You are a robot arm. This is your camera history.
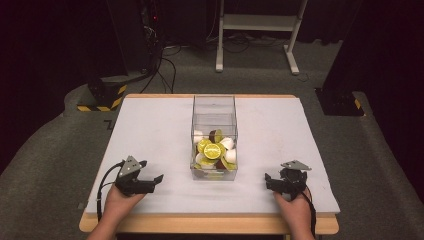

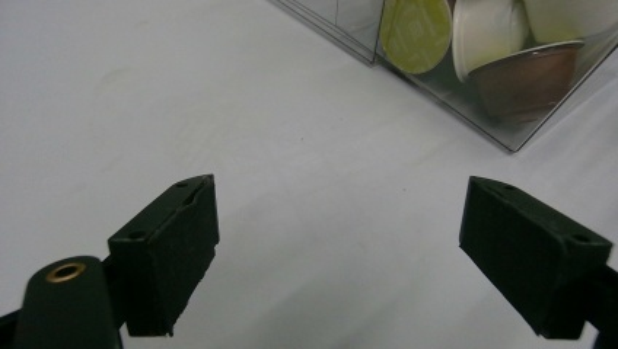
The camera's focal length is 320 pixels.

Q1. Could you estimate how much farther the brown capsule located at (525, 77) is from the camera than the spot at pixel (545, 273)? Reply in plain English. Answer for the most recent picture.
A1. 157 mm farther.

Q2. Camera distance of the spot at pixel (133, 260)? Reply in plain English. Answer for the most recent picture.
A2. It's about 65 mm away.

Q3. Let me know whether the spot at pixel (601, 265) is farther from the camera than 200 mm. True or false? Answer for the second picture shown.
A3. False.

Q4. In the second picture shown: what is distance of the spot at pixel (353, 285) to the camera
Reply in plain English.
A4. Estimated at 186 mm.

